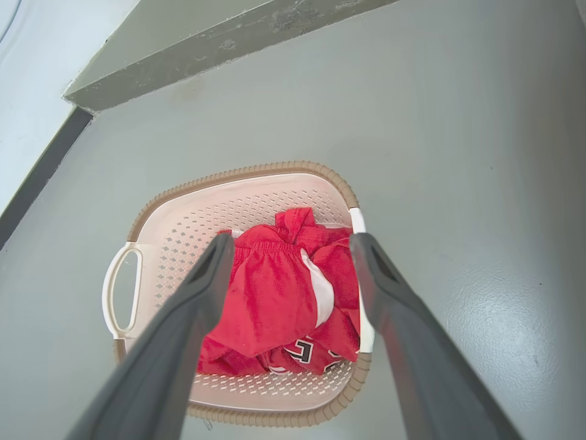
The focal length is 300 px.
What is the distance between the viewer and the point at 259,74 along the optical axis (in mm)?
513

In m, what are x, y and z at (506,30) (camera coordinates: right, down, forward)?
(0.265, -0.234, 0.361)

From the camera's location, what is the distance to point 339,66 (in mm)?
450

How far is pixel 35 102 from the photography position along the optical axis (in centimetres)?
63.1

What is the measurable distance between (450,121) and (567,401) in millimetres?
303

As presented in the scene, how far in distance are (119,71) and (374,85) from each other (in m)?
0.512

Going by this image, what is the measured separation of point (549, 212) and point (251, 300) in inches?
12.24

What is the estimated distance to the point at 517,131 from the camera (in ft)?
1.075

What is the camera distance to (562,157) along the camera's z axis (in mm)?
304

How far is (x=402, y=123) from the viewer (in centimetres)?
38.8

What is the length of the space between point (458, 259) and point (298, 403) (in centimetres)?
21.7

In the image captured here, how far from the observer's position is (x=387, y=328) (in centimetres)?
7.8

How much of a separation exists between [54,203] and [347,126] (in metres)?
0.723

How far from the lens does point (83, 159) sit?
69.0 cm

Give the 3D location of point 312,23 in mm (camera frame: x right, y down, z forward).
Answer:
(33, -316, 474)

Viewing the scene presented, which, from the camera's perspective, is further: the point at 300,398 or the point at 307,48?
the point at 307,48

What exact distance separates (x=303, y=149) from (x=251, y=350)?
0.280 m

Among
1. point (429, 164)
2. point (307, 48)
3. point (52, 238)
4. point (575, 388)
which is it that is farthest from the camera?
point (52, 238)

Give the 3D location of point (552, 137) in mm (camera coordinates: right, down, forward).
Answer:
(275, -87, 312)

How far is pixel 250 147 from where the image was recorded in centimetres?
48.3

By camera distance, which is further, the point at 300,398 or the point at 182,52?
the point at 182,52

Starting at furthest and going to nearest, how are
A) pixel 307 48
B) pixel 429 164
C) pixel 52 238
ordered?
pixel 52 238 > pixel 307 48 > pixel 429 164

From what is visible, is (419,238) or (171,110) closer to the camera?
(419,238)
